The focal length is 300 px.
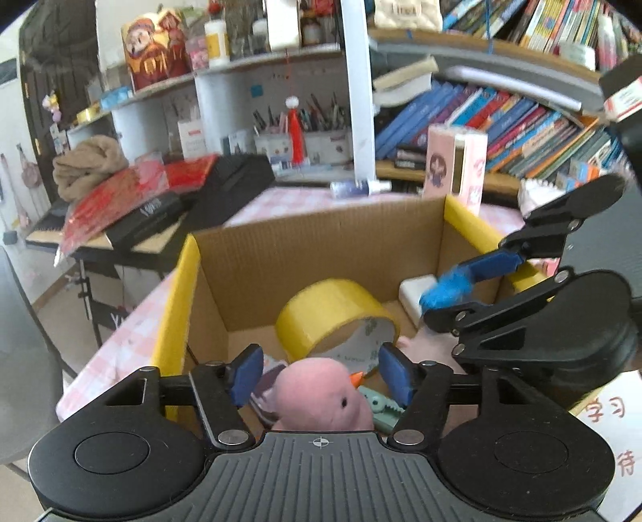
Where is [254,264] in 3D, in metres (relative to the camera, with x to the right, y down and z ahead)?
(-0.058, -0.011, 0.253)

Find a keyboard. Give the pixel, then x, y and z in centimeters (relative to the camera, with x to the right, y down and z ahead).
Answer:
(132,225), at (-33.4, -9.1, 44.5)

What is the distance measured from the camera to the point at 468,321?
0.137 metres

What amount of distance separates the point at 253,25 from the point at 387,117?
0.397m

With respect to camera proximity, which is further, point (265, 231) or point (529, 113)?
point (529, 113)

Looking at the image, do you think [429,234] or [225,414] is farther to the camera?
[429,234]

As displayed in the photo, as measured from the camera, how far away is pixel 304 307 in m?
0.200

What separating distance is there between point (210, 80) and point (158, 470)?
814mm

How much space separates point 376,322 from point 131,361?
257mm

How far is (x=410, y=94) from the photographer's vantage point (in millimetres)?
473

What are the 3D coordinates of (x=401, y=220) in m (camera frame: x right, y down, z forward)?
(0.070, -0.050, 0.256)

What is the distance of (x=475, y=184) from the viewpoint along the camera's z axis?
1.082ft

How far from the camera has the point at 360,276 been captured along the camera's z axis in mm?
283

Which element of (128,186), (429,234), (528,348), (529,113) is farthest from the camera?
(128,186)

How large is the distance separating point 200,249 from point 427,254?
211mm

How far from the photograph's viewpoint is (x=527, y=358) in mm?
85

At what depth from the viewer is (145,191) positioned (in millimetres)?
555

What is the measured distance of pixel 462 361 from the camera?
119 millimetres
